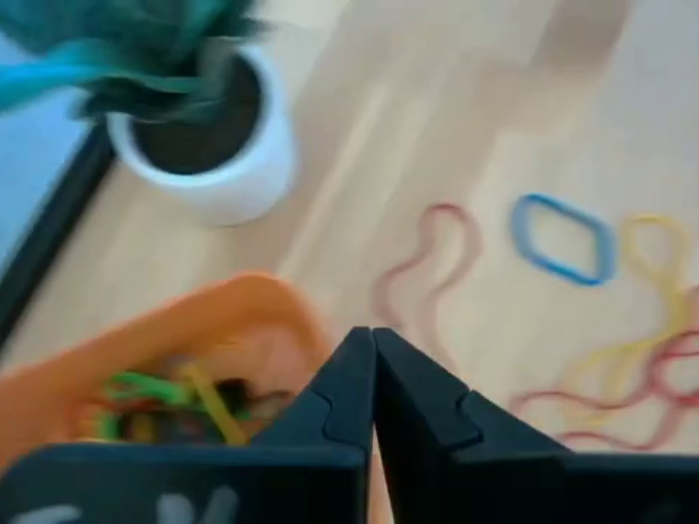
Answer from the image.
Which is the more distant of the bin at pixel [63, 393] and the spot at pixel [568, 146]?
=> spot at pixel [568, 146]
Which is the more distant of the spot at pixel [696, 24] and the spot at pixel [118, 139]?
=> spot at pixel [696, 24]
Which is the more distant of the spot at pixel [32, 395] and the spot at pixel [328, 205]?
=> spot at pixel [328, 205]
